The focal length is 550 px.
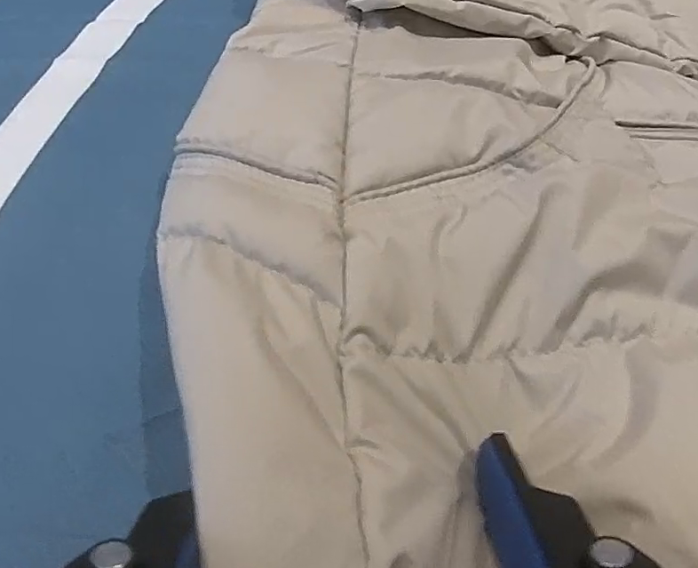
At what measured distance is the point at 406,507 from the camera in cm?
10.0

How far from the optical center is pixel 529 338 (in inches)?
5.29

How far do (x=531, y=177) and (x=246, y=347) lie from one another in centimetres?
10.3

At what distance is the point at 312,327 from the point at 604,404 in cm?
7.3

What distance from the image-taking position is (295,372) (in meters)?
0.11

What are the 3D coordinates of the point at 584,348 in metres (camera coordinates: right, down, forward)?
(0.062, 0.016, 0.135)

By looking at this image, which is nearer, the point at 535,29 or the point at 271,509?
the point at 271,509

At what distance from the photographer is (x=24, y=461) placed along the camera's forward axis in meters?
0.12

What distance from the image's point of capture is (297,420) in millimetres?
106

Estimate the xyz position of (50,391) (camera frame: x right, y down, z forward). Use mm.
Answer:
(-81, 28, 130)

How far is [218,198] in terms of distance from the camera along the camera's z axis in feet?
0.46

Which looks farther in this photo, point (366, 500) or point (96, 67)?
point (96, 67)

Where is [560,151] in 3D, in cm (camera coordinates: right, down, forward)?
(7.1, -4.5, 17.2)

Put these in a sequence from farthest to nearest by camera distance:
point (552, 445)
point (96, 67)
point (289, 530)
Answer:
1. point (96, 67)
2. point (552, 445)
3. point (289, 530)

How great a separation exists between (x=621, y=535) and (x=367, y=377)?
0.07m

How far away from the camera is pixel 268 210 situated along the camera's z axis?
0.457ft

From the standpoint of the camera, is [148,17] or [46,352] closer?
[46,352]

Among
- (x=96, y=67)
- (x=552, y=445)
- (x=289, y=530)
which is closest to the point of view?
(x=289, y=530)

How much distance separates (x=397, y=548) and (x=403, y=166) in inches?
4.10

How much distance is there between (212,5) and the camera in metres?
0.27

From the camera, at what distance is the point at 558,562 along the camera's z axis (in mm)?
73

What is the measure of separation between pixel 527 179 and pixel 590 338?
2.10 inches

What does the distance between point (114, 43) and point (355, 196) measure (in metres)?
0.17
